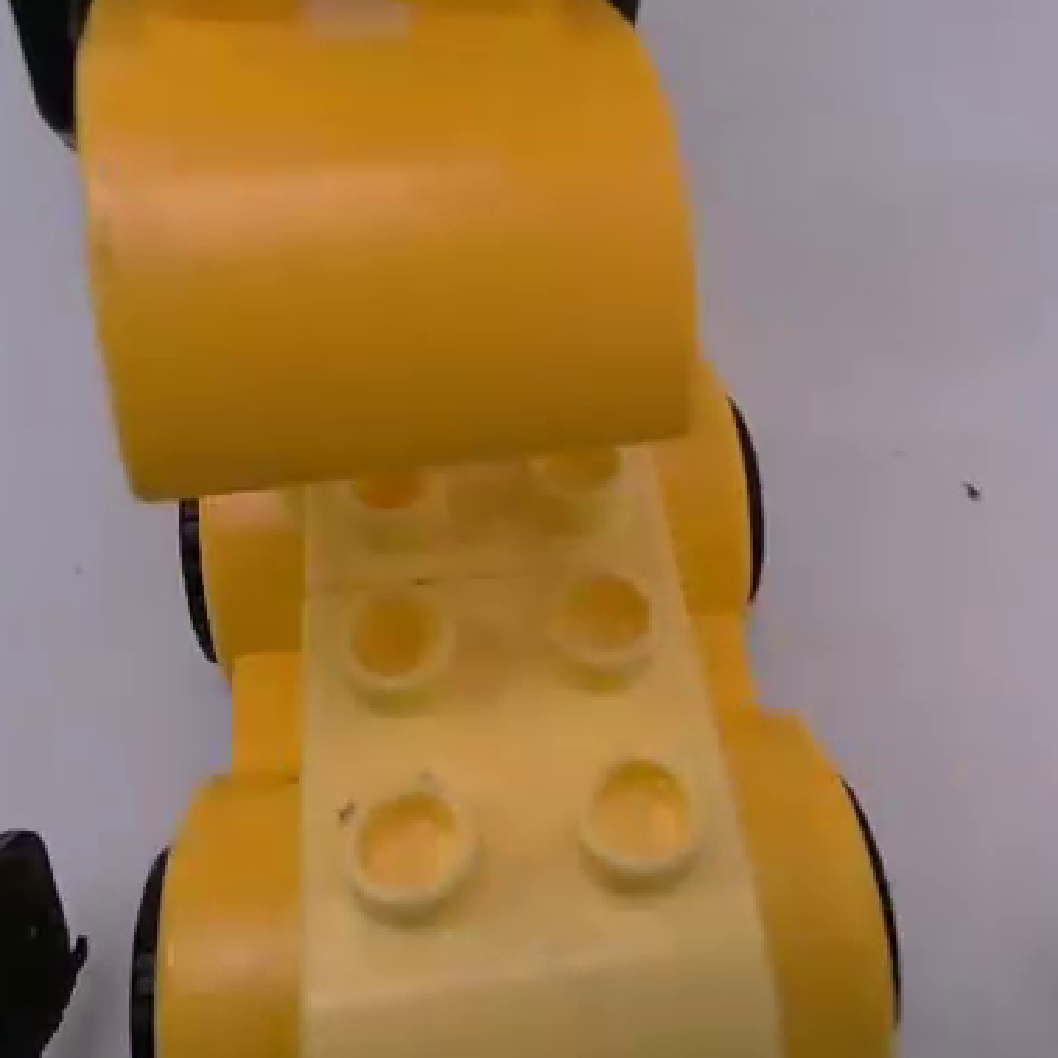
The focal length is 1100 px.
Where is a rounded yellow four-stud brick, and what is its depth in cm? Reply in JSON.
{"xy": [382, 222], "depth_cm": 5.8}
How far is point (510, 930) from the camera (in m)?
0.07
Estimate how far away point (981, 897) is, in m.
0.12
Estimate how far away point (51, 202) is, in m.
0.18
